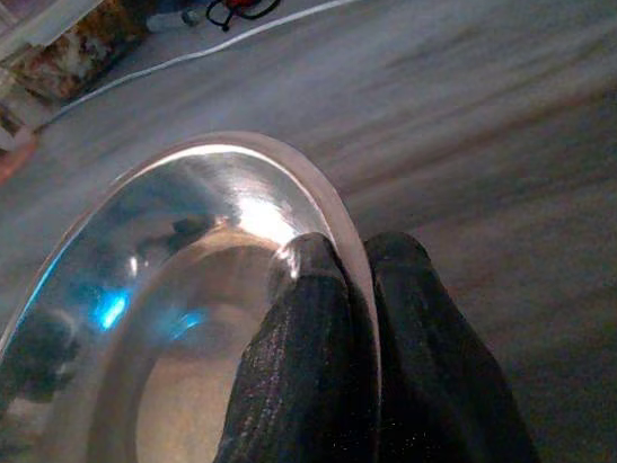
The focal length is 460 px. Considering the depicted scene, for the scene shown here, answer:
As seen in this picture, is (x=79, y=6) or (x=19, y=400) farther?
(x=79, y=6)

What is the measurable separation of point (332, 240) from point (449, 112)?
89 mm

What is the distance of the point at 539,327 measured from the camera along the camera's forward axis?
3.82 inches

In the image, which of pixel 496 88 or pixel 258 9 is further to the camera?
pixel 258 9

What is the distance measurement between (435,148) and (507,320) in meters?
0.07

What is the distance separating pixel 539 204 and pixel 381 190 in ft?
0.15

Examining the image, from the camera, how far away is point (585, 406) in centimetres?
8.6

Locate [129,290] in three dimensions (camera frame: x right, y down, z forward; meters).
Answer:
(-0.070, 0.023, 0.177)

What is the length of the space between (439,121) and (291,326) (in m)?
0.11

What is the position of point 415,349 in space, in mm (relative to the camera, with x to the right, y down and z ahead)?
(15, 16, 63)

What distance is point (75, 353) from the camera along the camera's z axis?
0.557 feet

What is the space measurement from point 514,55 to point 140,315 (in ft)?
0.55

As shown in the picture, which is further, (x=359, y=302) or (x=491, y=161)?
(x=491, y=161)

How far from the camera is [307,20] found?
0.859 ft

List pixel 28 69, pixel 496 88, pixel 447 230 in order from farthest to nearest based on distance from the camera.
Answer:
pixel 28 69 > pixel 496 88 > pixel 447 230

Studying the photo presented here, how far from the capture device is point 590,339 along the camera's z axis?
0.303 feet

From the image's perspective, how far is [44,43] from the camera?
364 millimetres

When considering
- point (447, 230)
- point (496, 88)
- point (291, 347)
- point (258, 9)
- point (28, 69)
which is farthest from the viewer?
point (28, 69)

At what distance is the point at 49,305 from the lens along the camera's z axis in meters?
0.17

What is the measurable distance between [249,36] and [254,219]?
0.18 m

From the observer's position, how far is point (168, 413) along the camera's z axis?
0.15 metres

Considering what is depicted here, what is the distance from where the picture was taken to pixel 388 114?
17.0 cm

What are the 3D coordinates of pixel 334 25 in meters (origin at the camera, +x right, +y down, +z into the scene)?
(0.014, -0.111, 0.242)
